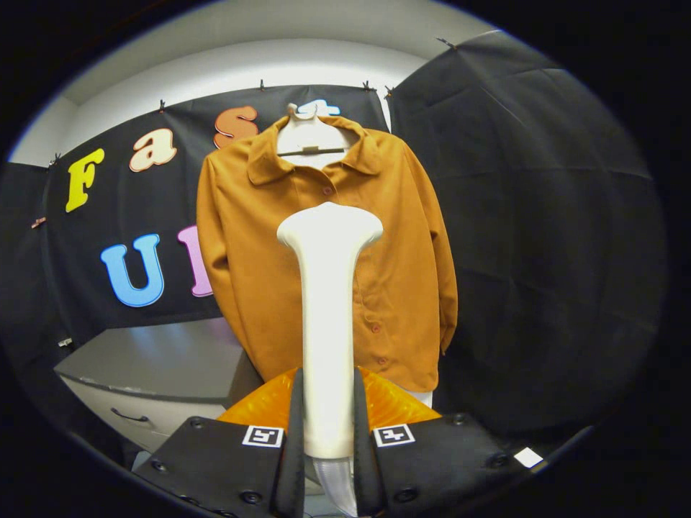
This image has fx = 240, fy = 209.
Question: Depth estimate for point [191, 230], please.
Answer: 77.3 cm

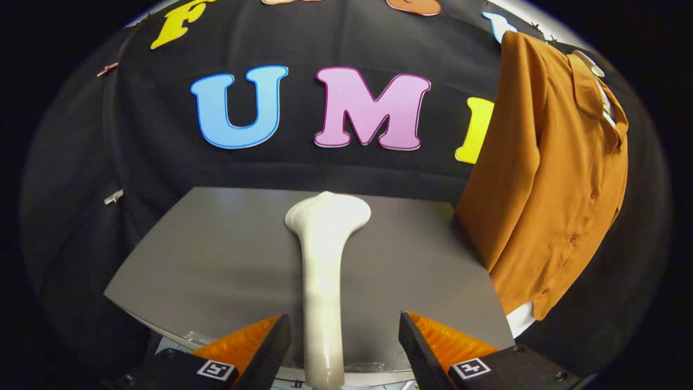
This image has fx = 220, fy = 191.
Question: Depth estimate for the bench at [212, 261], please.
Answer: 24.0 cm

